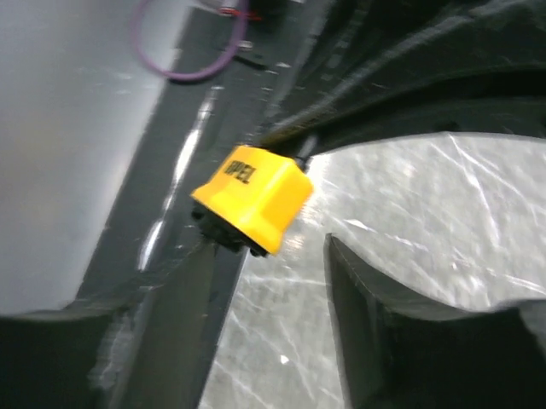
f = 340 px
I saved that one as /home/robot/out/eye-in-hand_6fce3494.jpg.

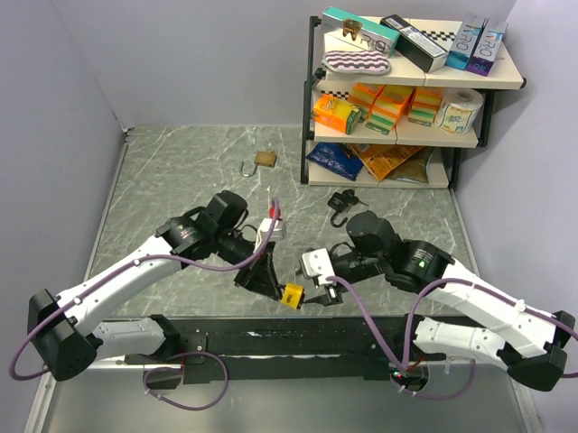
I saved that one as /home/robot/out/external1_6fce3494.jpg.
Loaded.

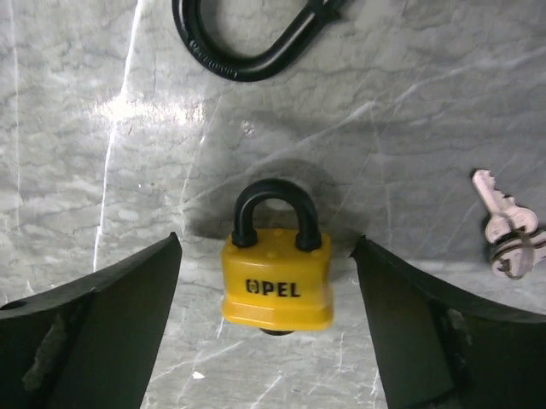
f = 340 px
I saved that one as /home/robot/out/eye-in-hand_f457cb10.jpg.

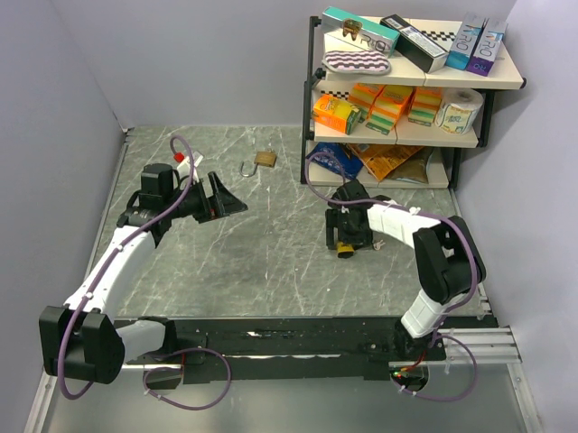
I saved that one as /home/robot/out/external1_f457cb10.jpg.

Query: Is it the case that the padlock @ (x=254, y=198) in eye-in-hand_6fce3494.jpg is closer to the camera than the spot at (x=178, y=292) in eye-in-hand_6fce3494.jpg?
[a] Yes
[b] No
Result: b
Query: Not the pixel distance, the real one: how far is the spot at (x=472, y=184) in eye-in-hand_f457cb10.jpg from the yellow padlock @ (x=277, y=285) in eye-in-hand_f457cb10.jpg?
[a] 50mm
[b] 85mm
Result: b
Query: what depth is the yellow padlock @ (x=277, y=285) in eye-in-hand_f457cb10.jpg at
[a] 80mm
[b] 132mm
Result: b
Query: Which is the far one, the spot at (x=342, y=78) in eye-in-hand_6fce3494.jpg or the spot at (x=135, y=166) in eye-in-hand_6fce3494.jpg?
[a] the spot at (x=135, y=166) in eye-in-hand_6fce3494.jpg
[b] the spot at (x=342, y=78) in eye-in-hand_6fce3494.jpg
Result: a
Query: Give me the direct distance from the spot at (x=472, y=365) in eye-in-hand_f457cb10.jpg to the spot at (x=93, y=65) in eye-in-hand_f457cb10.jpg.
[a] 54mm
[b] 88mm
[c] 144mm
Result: c
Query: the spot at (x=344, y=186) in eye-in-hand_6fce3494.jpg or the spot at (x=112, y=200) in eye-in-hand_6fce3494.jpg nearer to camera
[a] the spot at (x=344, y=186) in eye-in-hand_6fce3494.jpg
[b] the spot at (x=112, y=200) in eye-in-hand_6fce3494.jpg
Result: b
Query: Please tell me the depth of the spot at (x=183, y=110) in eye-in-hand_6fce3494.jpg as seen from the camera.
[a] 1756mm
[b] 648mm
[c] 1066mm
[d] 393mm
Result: d
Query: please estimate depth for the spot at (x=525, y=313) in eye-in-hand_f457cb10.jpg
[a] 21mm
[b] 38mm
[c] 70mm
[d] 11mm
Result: c
